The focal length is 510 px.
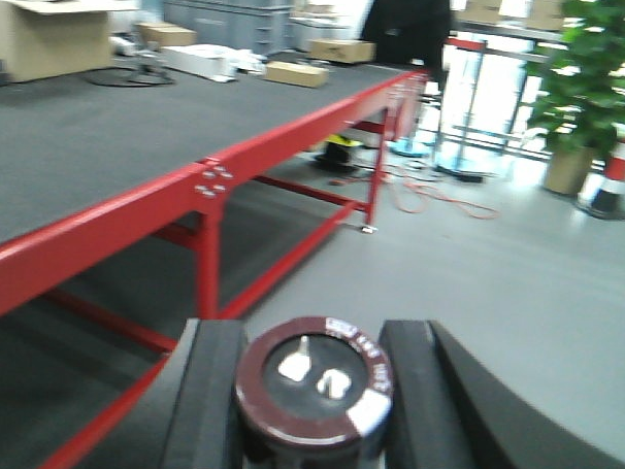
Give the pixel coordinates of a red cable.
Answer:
(437,195)

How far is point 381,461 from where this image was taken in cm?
9.8

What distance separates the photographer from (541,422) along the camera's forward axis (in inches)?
3.21

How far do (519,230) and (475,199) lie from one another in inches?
16.93

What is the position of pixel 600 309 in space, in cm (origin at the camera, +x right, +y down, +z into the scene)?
(119.5, 31.2, 215.4)

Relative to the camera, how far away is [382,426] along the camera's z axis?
9.0 centimetres

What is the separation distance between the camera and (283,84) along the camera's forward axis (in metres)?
1.76

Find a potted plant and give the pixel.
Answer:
(591, 80)

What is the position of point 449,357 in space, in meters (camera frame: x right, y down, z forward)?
(0.026, 0.024, 0.099)

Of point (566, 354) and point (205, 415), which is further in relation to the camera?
point (566, 354)

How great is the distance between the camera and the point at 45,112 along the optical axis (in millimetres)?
1157

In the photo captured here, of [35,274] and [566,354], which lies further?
[566,354]

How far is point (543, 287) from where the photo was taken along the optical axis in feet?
7.49

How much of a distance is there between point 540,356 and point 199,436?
2.04m

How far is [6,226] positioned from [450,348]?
33.03 inches

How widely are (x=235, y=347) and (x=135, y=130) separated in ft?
3.64

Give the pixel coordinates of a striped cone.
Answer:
[614, 177]

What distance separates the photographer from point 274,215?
9.276 feet

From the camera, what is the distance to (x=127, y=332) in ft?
5.88

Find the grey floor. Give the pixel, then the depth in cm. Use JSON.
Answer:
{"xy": [498, 277], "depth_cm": 232.3}

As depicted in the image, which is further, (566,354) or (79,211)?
(566,354)
